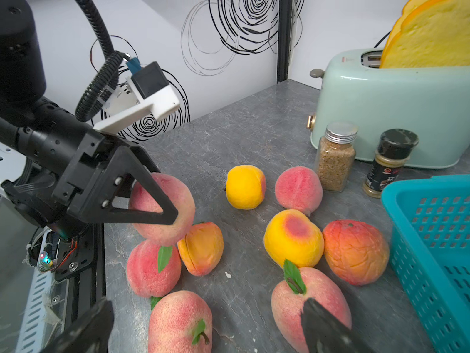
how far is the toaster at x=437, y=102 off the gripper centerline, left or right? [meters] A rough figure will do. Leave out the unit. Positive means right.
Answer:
+0.33
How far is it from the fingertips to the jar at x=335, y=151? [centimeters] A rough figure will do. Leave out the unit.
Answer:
31
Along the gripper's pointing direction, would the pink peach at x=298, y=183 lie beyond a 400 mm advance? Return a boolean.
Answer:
false
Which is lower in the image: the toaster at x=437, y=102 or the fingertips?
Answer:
the fingertips
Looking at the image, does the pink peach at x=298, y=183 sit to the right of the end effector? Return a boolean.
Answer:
true
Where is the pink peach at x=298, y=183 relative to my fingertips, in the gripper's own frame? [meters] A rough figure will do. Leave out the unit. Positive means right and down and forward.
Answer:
+0.14, +0.06, +0.21
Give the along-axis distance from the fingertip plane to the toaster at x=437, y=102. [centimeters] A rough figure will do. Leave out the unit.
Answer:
24
